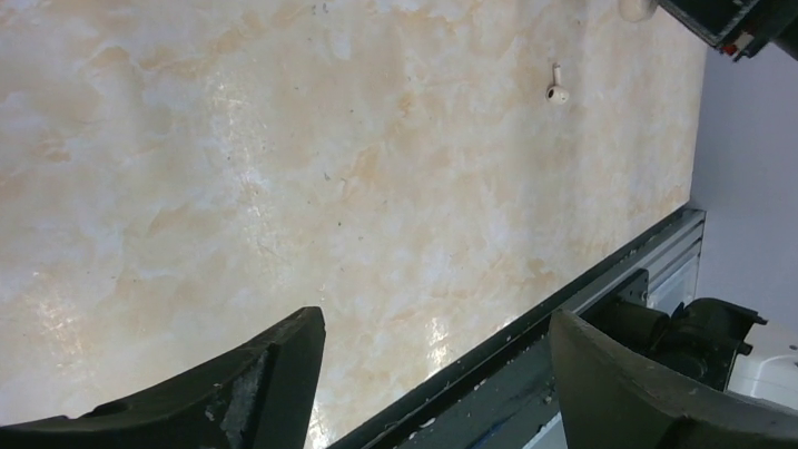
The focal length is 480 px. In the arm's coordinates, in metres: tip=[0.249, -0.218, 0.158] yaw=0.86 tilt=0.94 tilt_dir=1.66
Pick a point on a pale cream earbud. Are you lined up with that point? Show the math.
Pale cream earbud: pixel (558, 94)
Where the gripper would land if lowered straight down: (240, 246)
Error right in the picture: about 0.273 m
Error up in the picture: about 0.091 m
Picture right, in the arm's axes = (cos(yaw), sin(yaw)) = (cos(0.86), sin(0.86)) = (0.652, 0.758)
Picture up, in the arm's axes = (-sin(yaw), cos(yaw)) = (-0.758, 0.652)
Move = error right * picture right + error up * picture up = 0.273 * (0.652, 0.758) + 0.091 * (-0.758, 0.652) = (0.109, 0.266) m
Goal = tip + move = (0.249, -0.218) + (0.109, 0.266) = (0.358, 0.048) m
Length of the move = sqrt(0.109^2 + 0.266^2) = 0.287 m
Lined up (within 0.02 m)? 0.287 >= 0.02, so no
